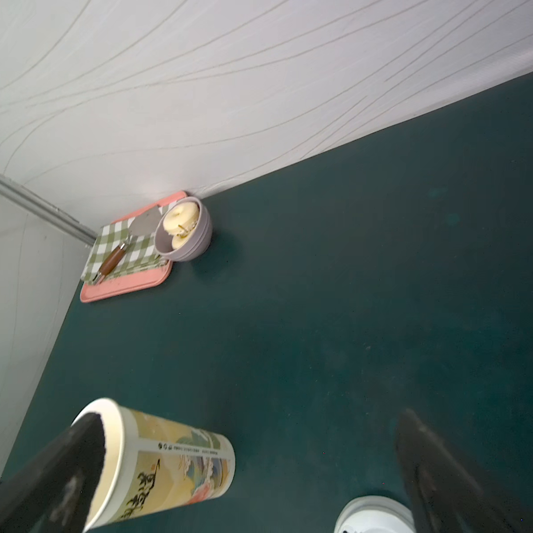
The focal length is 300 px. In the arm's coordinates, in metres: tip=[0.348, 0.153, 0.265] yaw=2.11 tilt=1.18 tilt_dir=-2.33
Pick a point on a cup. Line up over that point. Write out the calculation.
Cup: at (169, 467)
Spot straight below the gripper: (396, 480)
Error right in the image ≈ -0.172 m
Error up in the image ≈ 0.007 m
Image right, in the arm's axes = (cos(yaw), sin(yaw)) = (cos(2.11), sin(2.11)) = (-0.513, 0.858)
Image up, in the arm's axes = (-sin(yaw), cos(yaw)) = (-0.858, -0.513)
Move = error right * image right + error up * image up = -0.172 * (-0.513, 0.858) + 0.007 * (-0.858, -0.513) = (0.082, -0.151) m
Target = tip + move = (0.348, 0.153) + (0.082, -0.151) = (0.430, 0.002) m
Length of the move = sqrt(0.082^2 + (-0.151)^2) = 0.172 m
Already lined up (within 0.02 m)? 0.172 >= 0.02, so no
